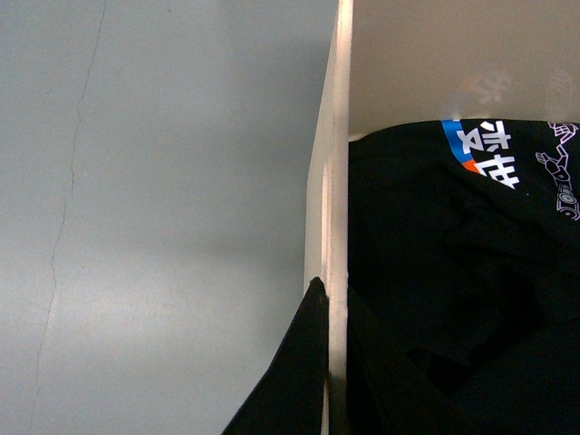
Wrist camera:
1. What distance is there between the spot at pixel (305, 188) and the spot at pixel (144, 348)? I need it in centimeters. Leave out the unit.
16.1
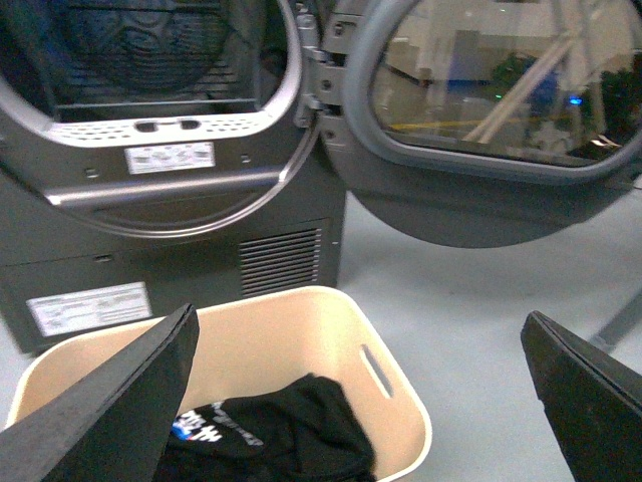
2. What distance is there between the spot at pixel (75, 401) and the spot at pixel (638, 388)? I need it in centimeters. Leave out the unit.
9.8
